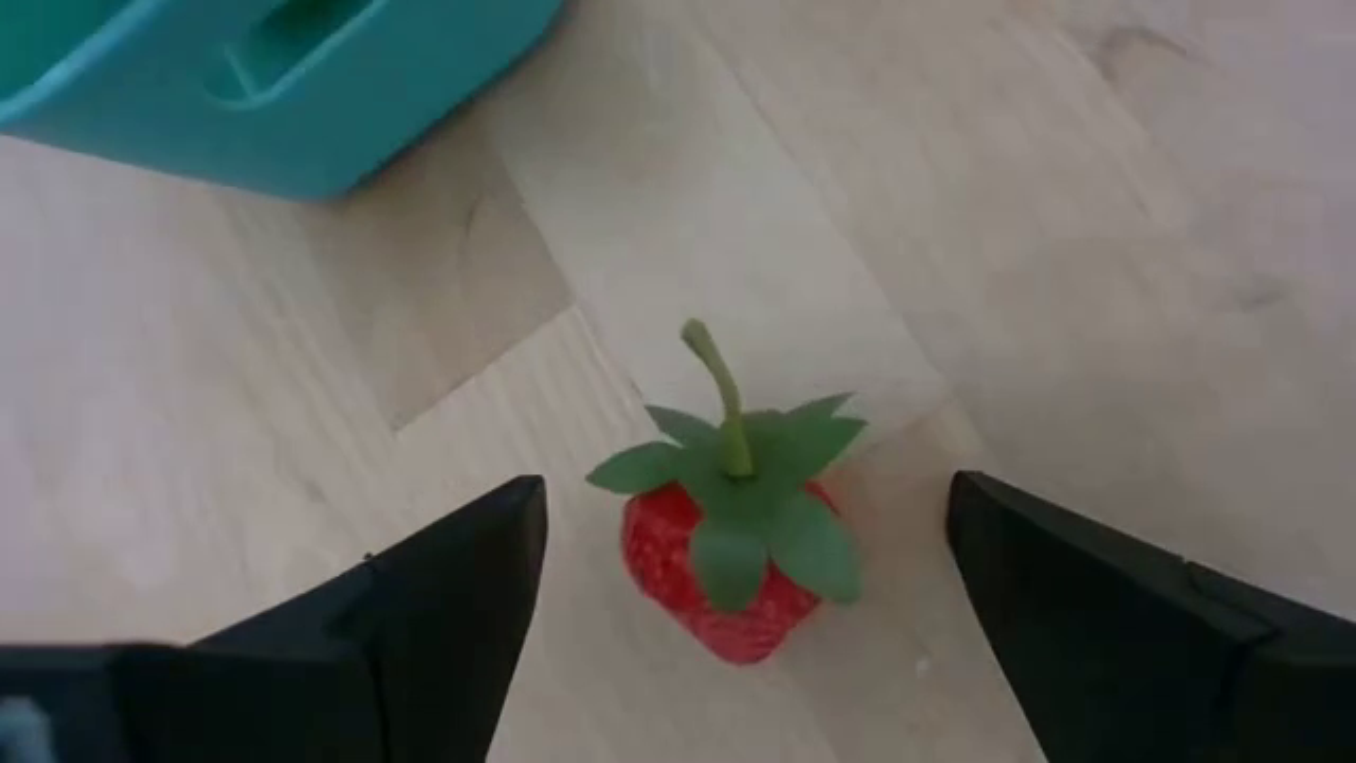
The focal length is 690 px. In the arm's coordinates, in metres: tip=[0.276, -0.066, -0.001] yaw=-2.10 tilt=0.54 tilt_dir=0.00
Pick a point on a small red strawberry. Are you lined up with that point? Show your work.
Small red strawberry: at (736, 543)
Where the gripper would land: (748, 502)
Offset right in the image ≈ 0.003 m
Offset up in the image ≈ -0.004 m
Image right, in the arm's axes = (cos(yaw), sin(yaw)) = (cos(-2.10), sin(-2.10)) = (-0.505, -0.863)
Image up, in the arm's axes = (-sin(yaw), cos(yaw)) = (0.863, -0.505)
Move = offset right × image right + offset up × image up = 0.003 × (-0.505, -0.863) + (-0.004) × (0.863, -0.505) = (-0.005, -0.001) m
New position = tip + move = (0.276, -0.066) + (-0.005, -0.001) = (0.271, -0.067) m
Length of the move = √((-0.005)² + (-0.001)²) = 0.005 m
Lined up (within 0.02 m)? 0.005 < 0.02, so yes
